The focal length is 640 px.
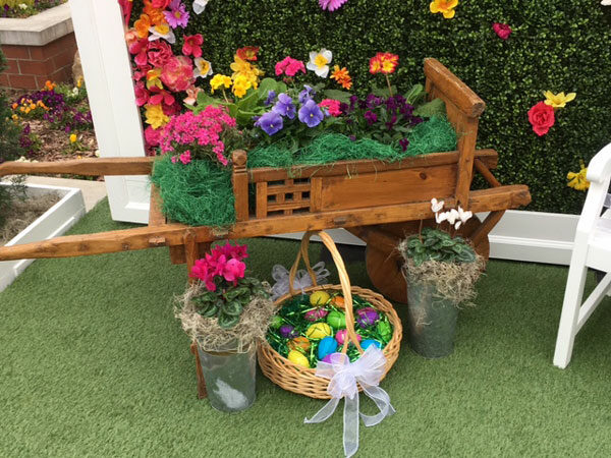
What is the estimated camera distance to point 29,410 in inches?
92.7

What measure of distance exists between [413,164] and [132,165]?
42.0 inches

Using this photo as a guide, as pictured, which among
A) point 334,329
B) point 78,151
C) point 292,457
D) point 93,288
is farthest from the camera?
point 78,151

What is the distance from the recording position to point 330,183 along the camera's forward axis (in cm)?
226

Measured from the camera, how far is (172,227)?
2.18 meters

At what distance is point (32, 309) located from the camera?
2.89 metres

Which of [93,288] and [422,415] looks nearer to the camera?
[422,415]

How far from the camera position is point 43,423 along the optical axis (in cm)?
230

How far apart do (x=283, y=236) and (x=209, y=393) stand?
4.29 feet

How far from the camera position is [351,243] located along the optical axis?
11.1ft

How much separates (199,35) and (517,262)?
1.92 meters

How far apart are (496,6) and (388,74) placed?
532mm

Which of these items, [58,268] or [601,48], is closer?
[601,48]

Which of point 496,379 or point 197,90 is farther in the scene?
point 197,90

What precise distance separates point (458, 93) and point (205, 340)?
1239mm

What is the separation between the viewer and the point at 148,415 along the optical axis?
2.32 m

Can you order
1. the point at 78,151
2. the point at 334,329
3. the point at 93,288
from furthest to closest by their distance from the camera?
the point at 78,151 → the point at 93,288 → the point at 334,329

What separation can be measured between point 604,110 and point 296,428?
6.27 feet

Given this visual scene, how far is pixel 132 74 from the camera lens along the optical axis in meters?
3.16

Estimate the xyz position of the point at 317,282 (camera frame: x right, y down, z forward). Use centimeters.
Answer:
(5, 24, 285)

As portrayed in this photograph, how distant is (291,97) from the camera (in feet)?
8.02

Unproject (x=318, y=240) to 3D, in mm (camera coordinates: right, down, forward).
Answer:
(68, 62, 3418)

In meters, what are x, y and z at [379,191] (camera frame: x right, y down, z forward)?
(0.27, -0.13, 2.33)
